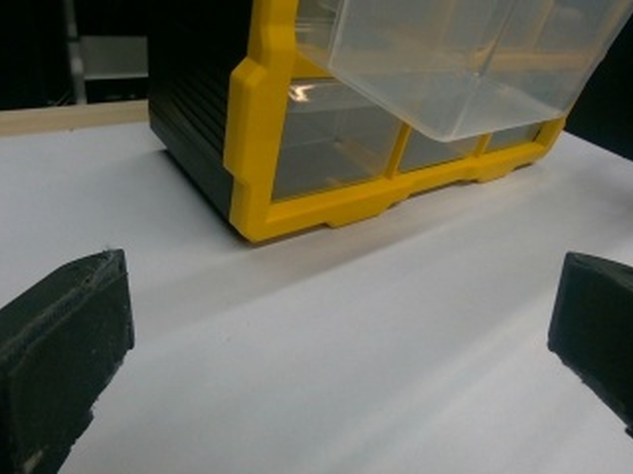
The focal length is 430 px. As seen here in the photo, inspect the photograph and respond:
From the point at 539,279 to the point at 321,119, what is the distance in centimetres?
19.8

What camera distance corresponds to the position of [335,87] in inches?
9.34

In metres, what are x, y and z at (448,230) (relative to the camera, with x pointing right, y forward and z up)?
(0.104, 0.345, 0.006)

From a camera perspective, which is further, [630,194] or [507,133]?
[630,194]

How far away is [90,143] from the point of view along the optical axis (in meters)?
0.34

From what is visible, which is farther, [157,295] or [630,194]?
[630,194]

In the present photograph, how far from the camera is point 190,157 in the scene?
28.6 centimetres

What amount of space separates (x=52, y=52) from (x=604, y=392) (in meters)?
1.70

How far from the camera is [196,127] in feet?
0.88

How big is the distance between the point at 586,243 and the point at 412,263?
7.12 inches

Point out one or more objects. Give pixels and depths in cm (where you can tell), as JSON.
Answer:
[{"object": "organiser", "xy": [319, 149], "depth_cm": 27.4}, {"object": "clear drawer", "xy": [465, 60]}]

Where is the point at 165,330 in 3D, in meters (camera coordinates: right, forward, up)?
(-0.077, 0.214, -0.047)

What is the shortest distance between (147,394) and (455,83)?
0.18 meters

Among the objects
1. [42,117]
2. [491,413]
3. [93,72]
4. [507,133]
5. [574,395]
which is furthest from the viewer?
[93,72]

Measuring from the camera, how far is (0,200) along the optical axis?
0.27 metres

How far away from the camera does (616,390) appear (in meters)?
0.08

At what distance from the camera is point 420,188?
361mm

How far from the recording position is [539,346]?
0.858 feet
